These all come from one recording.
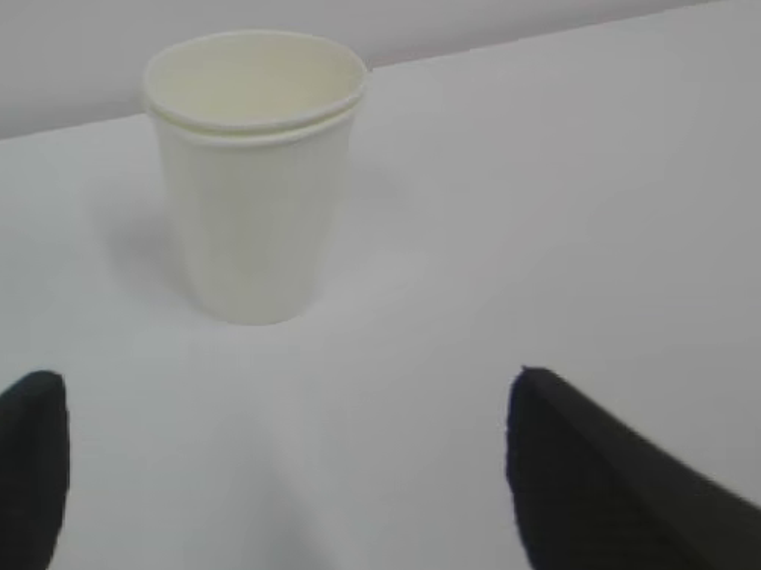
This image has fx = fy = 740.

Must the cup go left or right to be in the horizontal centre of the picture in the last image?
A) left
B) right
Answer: B
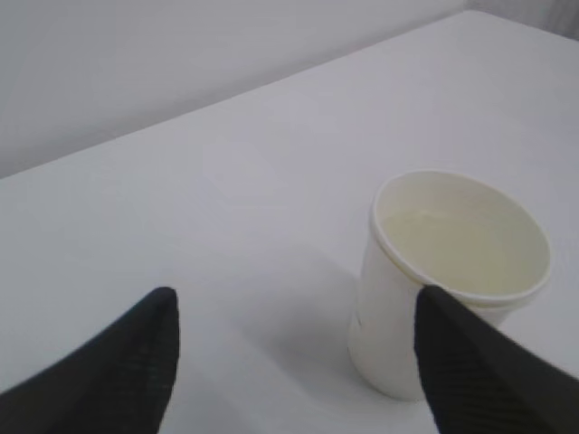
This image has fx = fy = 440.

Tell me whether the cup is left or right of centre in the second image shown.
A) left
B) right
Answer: B
